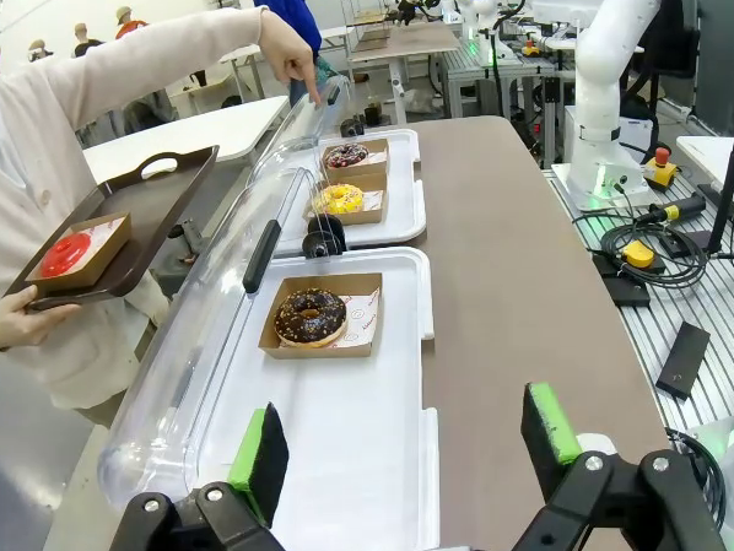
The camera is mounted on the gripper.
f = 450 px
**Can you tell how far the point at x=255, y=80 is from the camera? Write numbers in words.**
Three hundred sixty-three centimetres.

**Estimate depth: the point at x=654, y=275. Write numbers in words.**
Seventy centimetres.

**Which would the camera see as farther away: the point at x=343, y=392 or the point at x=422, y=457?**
The point at x=343, y=392.

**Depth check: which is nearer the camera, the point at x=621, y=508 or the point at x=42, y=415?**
The point at x=621, y=508.

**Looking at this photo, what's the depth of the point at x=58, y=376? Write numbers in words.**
Fifty-six centimetres.

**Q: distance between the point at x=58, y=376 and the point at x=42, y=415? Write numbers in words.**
One hundred fifty-eight centimetres.

